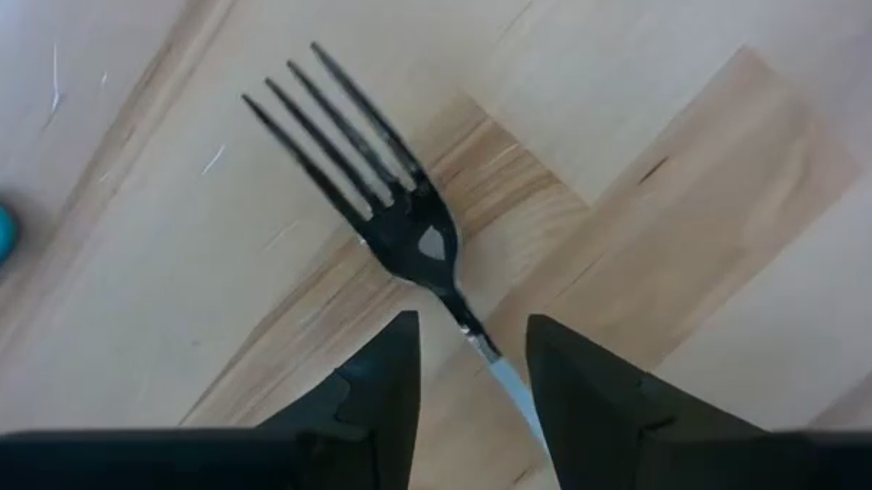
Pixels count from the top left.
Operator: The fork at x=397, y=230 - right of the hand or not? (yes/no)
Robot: No.
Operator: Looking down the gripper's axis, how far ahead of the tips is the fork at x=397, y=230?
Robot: 13 millimetres forward.
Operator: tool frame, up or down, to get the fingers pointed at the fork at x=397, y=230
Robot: Up.
